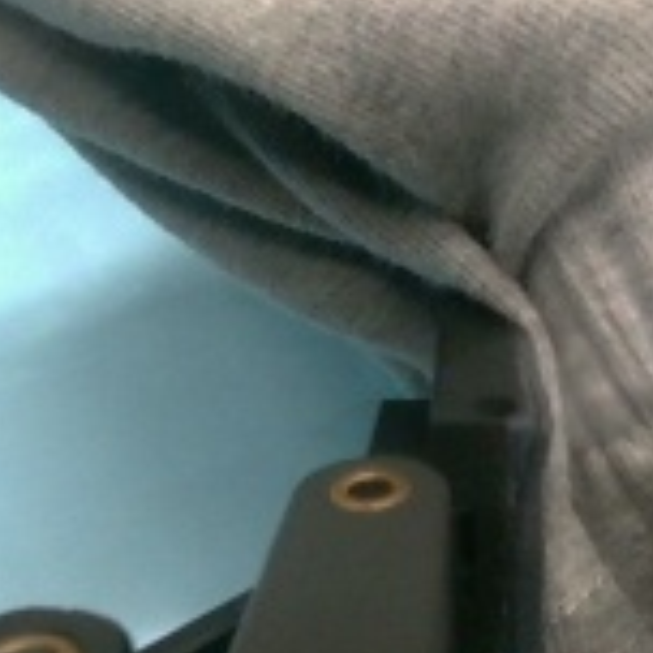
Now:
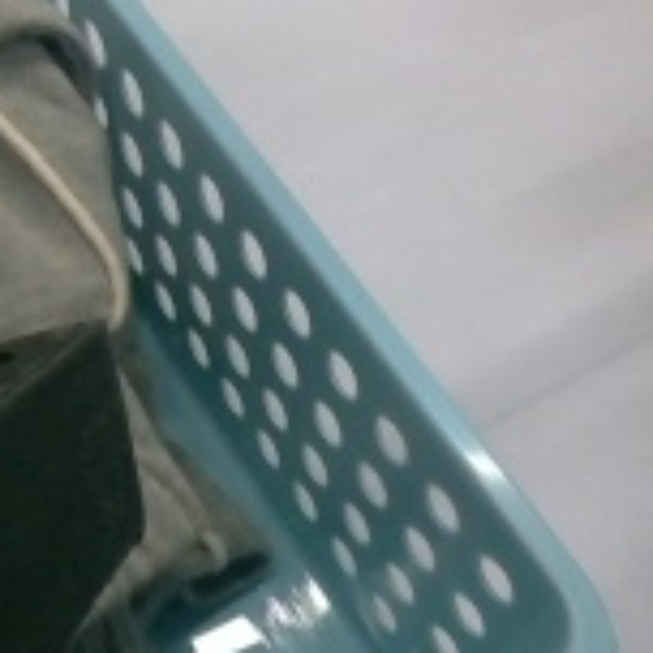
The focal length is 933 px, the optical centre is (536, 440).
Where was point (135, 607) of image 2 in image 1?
hidden
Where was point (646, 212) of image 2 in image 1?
out of view
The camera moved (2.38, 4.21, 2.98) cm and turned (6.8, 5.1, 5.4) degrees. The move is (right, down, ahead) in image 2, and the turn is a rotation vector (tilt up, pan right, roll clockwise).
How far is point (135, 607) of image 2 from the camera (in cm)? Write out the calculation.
In image 1: hidden, so can't triangulate
Estimated depth: about 16.6 cm
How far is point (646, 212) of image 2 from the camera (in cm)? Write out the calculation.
In image 1: out of view, so can't triangulate
Estimated depth: about 31.0 cm
